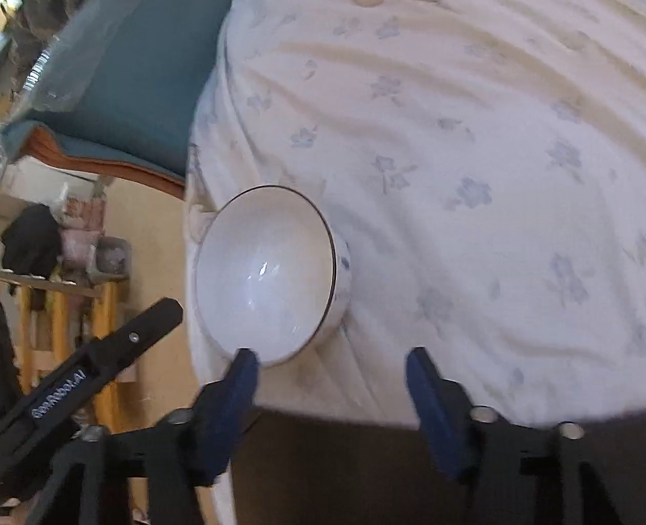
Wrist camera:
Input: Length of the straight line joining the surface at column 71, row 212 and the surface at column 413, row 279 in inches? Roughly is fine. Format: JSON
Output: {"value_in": 86}
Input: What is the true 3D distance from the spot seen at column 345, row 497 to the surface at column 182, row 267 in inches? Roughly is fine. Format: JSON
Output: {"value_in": 41}
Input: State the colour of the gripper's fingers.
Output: The gripper's fingers are dark blue.
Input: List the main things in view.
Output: White bowl, floral cloth, gripper, blue-green chair, wooden rack
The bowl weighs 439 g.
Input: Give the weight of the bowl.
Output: 439 g
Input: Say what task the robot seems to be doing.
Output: Probably reaching to pick something up
